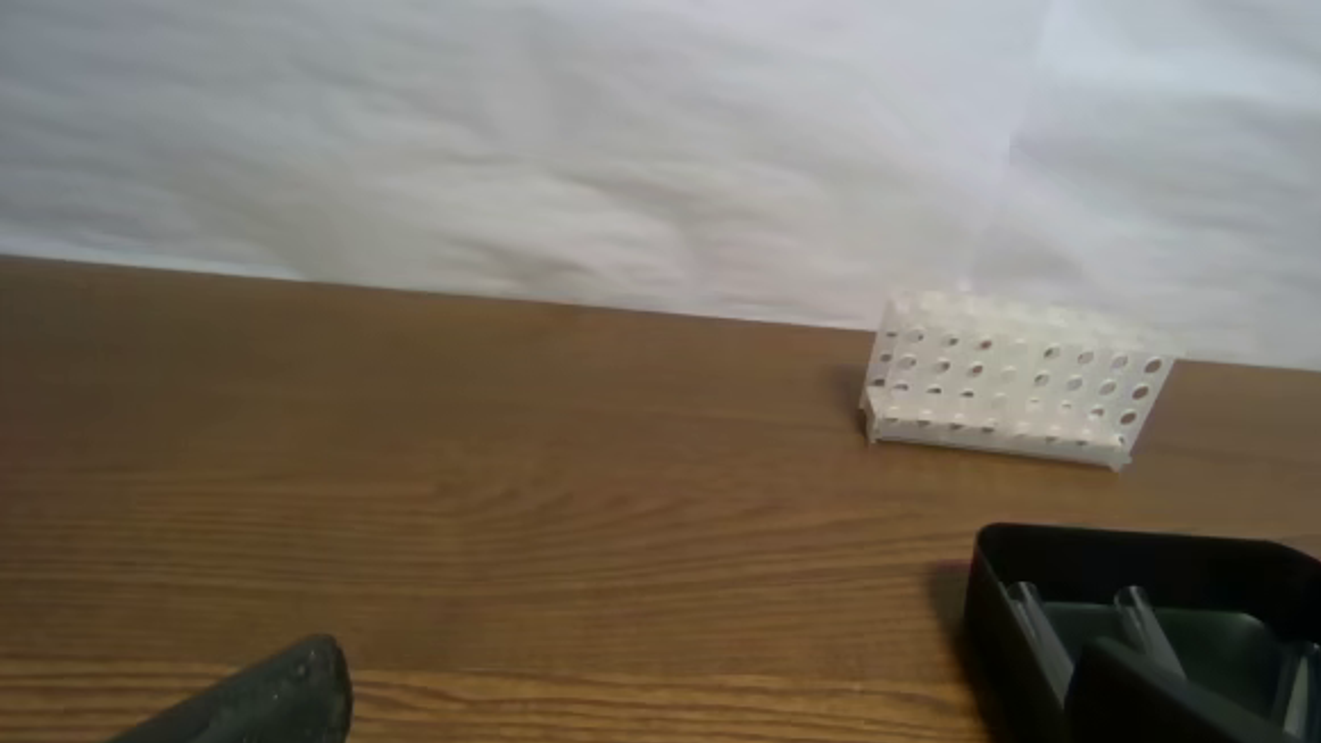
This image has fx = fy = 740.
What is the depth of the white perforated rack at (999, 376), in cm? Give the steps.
True size ≈ 18.9 cm
Opposite edges: (871, 360), (1155, 395)
Size in pixels = √((1155 − 871)² + (395 − 360)²) = 286 px
Distance = focal length × true size ÷ size in pixels = 740 × 18.9 ÷ 286 = 48.9 cm
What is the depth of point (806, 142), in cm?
57.6
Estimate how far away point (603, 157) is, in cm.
57.6
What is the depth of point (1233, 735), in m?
0.071
